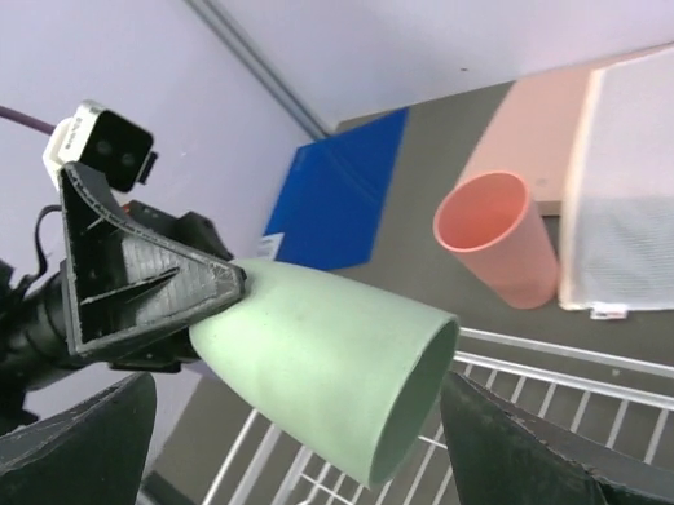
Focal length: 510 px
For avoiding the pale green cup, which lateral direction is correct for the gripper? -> Left.
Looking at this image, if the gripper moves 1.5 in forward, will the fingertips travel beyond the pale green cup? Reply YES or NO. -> YES.
